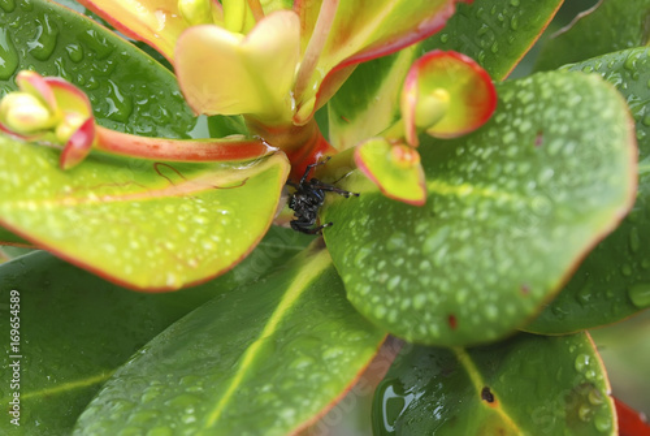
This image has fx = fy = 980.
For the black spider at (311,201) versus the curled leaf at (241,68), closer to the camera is the curled leaf.
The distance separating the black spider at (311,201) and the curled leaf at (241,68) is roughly 3cm.
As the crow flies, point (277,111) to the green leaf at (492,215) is 4cm.
